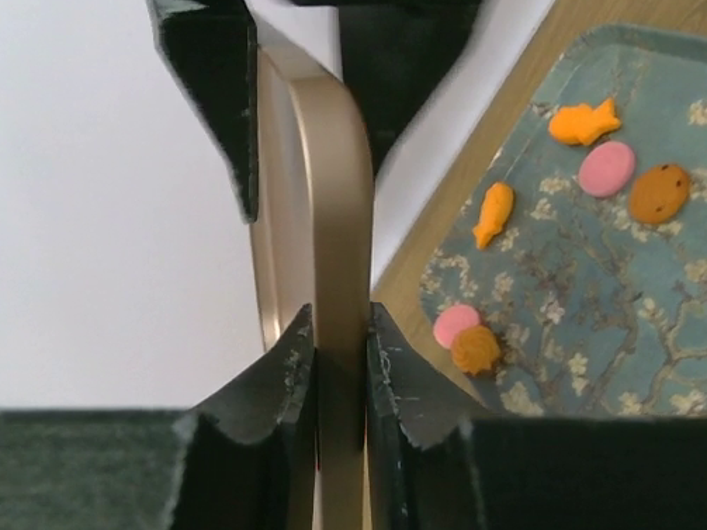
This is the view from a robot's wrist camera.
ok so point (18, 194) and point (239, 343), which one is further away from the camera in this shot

point (239, 343)

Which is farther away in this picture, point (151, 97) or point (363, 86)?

point (151, 97)

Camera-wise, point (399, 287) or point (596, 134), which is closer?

point (596, 134)

